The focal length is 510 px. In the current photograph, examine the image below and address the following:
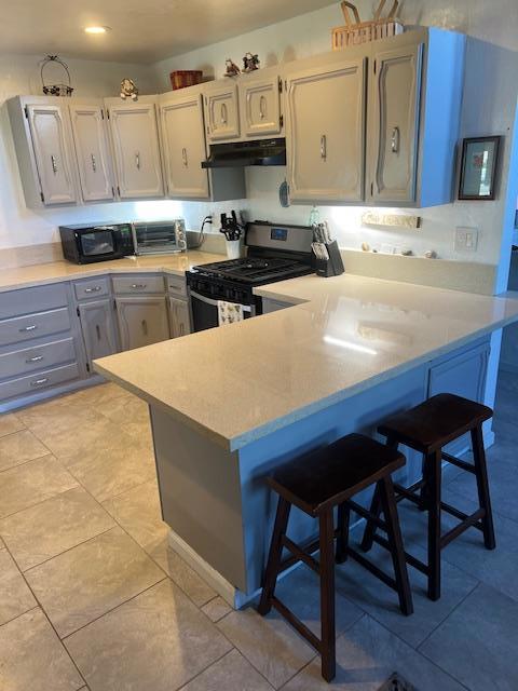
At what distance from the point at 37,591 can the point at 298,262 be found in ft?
7.96

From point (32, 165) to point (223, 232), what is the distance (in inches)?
57.6

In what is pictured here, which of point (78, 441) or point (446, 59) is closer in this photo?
point (446, 59)

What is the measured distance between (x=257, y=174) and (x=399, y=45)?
1.61 meters

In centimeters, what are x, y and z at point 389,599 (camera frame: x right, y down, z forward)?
(50, 97, 193)

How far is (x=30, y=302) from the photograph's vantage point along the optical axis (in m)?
3.56

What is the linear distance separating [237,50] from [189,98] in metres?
0.47

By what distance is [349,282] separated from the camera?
3035 mm

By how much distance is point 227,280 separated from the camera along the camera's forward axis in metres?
3.28

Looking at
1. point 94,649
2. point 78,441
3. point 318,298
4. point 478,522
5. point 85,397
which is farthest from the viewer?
point 85,397

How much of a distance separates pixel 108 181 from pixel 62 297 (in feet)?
3.38

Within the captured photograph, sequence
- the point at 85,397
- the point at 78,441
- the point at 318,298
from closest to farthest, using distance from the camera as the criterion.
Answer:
1. the point at 318,298
2. the point at 78,441
3. the point at 85,397

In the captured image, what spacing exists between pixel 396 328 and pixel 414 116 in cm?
100

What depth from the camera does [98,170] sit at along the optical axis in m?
3.97

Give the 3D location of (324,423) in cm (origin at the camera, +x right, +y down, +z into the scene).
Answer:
(25, 30, 193)

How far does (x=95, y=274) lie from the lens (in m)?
3.83

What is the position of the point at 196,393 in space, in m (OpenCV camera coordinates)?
(-0.20, 0.15, 1.63)

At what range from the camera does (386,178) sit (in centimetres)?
252

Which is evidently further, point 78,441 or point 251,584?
point 78,441

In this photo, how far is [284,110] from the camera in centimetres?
293

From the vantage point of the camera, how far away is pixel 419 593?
6.39 ft

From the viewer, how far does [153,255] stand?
14.2 ft

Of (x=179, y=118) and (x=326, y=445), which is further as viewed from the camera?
(x=179, y=118)
